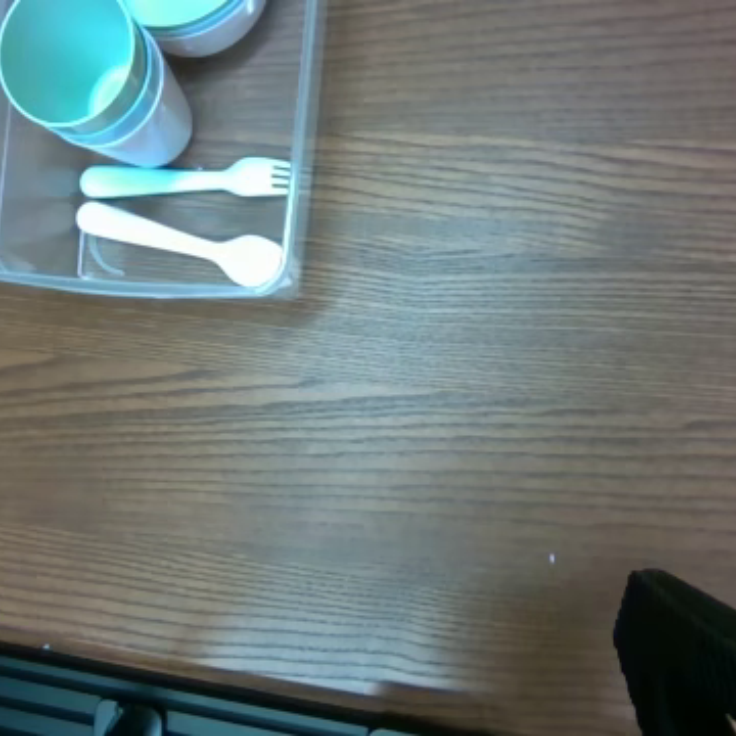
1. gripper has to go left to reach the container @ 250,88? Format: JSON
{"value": true}
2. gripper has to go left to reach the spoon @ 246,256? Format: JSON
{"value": true}
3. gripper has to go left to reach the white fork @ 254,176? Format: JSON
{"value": true}
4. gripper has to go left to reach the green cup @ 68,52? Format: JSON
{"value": true}
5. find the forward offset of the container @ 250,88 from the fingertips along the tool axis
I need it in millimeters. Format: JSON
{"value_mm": 411}
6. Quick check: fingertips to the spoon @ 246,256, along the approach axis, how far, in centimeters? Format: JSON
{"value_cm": 34.5}
